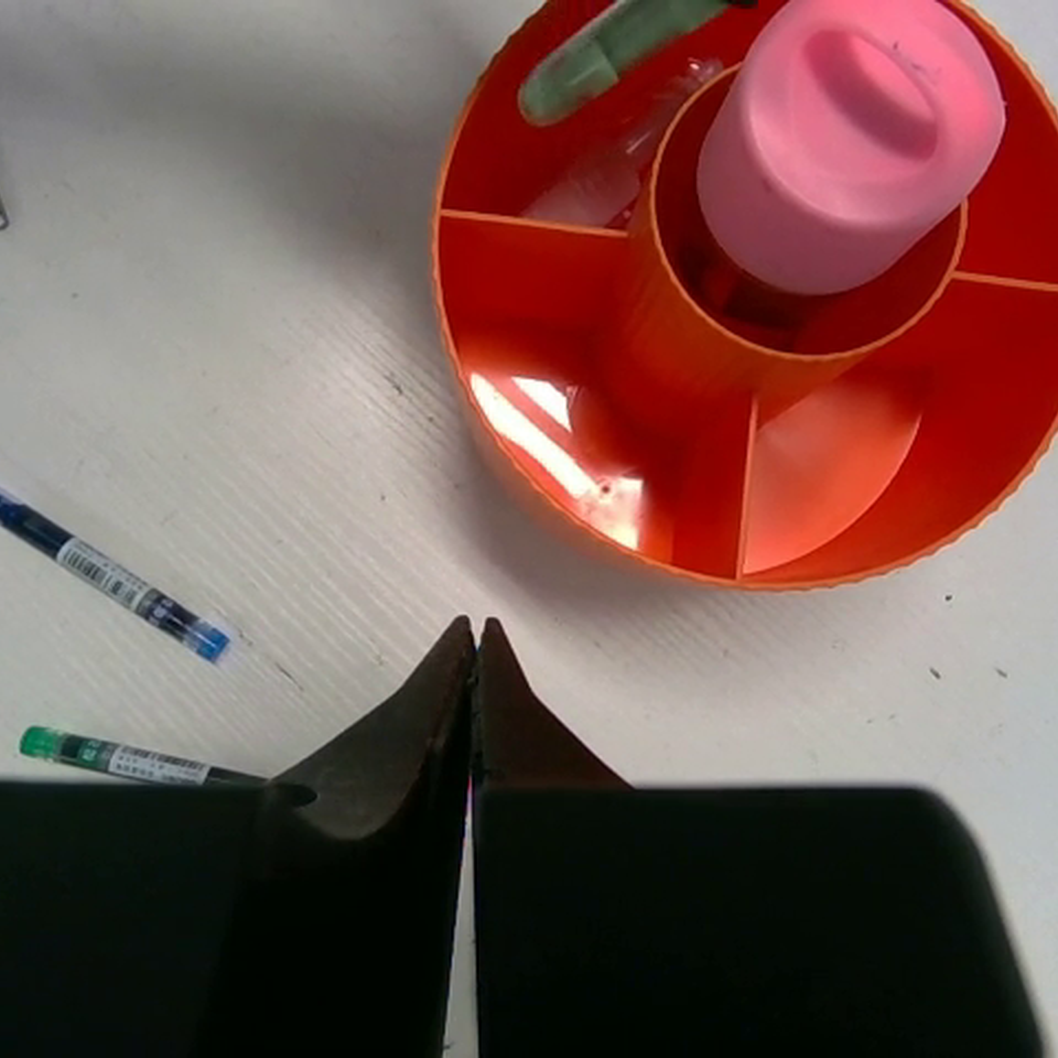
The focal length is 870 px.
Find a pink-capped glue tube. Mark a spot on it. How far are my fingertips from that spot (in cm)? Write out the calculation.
Where the fingertips would meet: pixel (475, 638), depth ≈ 14.9 cm
Pink-capped glue tube: pixel (847, 137), depth ≈ 12.8 cm
Forward = object depth − fingertip depth = 12.8 − 14.9 = -2.1 cm
Right of the fingertips ≈ 5.6 cm
Down from the fingertips ≈ -7.7 cm
Total distance = √(forward² + right² + down²) = √((-2.1)² + 5.6² + (-7.7)²) = 9.7 cm
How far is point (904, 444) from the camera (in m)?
0.253
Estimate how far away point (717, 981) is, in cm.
2.9
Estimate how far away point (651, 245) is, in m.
0.165
